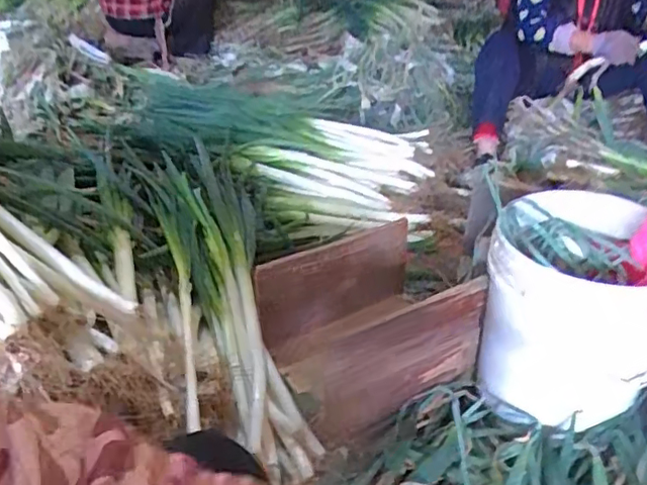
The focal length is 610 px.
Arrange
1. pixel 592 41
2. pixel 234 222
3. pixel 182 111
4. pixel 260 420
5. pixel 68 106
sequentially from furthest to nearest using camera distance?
pixel 68 106 → pixel 592 41 → pixel 182 111 → pixel 234 222 → pixel 260 420

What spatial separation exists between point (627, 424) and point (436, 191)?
0.97 metres

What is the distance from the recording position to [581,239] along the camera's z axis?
104.3 cm

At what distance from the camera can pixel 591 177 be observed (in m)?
1.71

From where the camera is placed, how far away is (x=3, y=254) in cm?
83.2

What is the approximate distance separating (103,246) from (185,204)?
0.28 metres

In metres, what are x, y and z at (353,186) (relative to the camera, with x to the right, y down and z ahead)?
(0.087, -0.164, 1.771)

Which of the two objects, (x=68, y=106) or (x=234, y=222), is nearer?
(x=234, y=222)

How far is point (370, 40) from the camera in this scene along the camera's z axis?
2614mm

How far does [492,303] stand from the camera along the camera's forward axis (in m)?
1.03

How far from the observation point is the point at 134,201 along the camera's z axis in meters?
1.24

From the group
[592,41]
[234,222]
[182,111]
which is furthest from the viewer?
[592,41]

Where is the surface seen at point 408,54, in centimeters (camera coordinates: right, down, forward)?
(32.6, -71.9, 231.6)

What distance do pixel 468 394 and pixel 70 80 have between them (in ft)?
5.47

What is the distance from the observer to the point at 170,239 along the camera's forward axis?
1140 millimetres

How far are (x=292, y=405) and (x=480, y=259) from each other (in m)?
0.44

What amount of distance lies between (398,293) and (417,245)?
0.30 metres

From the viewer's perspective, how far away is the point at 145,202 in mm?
1274

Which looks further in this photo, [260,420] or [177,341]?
[260,420]

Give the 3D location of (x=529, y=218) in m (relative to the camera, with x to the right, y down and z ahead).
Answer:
(0.355, -0.041, 1.051)

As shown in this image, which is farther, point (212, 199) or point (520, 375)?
point (212, 199)

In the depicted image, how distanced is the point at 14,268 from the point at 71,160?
45.9cm

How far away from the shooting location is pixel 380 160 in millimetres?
1776
